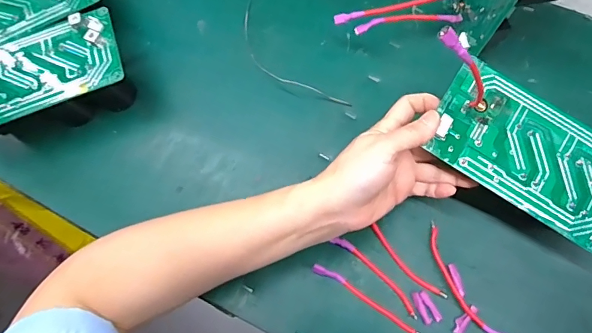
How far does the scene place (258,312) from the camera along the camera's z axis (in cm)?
35.5

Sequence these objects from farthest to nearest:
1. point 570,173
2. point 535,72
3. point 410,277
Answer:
point 535,72 > point 410,277 > point 570,173

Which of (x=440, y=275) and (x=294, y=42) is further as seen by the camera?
(x=294, y=42)

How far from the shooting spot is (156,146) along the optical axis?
41.5 centimetres

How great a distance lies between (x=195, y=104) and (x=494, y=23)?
283 millimetres

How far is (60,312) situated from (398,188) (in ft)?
0.77

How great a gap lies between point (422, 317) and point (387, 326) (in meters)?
0.03

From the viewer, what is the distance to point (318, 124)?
1.296 ft

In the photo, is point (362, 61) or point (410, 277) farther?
point (362, 61)

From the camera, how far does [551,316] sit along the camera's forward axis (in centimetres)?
31.6

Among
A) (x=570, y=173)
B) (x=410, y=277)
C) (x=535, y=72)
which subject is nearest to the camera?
(x=570, y=173)

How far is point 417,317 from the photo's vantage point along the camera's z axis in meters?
0.33

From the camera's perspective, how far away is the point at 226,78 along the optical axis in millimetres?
419

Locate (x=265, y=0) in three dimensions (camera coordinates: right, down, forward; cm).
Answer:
(-3.2, -17.6, 44.3)

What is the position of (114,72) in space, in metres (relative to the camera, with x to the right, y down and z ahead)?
(-0.154, -0.082, 0.379)

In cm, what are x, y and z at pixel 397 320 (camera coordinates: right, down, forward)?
(8.1, 12.1, 33.3)

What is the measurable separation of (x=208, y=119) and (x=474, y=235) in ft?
0.86

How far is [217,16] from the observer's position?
44.7 cm

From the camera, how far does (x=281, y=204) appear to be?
29.2cm

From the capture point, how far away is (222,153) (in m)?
0.40

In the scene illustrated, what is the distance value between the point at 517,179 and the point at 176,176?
28.9 cm

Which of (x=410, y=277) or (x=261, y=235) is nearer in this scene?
(x=261, y=235)

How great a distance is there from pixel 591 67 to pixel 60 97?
477 mm
